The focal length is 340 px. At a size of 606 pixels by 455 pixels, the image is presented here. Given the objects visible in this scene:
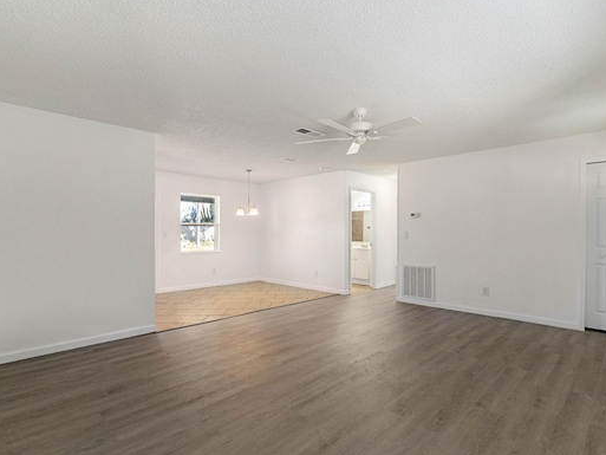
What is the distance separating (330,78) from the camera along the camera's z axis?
2.76 meters

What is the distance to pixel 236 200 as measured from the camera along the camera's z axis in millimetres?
8551

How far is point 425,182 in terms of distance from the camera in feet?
19.0

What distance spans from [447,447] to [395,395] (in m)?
0.66

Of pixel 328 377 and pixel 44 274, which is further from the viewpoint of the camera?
pixel 44 274

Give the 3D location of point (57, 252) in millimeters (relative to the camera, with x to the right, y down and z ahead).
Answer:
(-2616, 271, 3720)

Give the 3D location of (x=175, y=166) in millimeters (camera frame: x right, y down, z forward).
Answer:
(-2423, -1166, 6598)

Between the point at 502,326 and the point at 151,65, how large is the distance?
494 cm

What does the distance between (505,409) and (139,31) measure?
11.7ft

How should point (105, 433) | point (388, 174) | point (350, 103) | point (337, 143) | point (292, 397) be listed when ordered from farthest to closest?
1. point (388, 174)
2. point (337, 143)
3. point (350, 103)
4. point (292, 397)
5. point (105, 433)

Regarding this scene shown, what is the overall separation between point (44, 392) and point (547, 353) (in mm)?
4684

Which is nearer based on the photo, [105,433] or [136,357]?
[105,433]

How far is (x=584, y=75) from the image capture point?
2612 millimetres

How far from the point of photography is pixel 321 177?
290 inches

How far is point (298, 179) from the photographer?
7.88 meters

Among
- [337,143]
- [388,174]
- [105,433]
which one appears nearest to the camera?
[105,433]

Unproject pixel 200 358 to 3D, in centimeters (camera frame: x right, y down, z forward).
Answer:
(-104, 134, 345)

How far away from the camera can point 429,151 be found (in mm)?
5202

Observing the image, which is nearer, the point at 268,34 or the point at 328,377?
the point at 268,34

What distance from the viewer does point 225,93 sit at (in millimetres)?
3150

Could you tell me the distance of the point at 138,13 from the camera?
2042 mm

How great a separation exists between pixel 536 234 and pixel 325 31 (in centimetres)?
416

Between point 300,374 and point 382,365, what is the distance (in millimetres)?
799
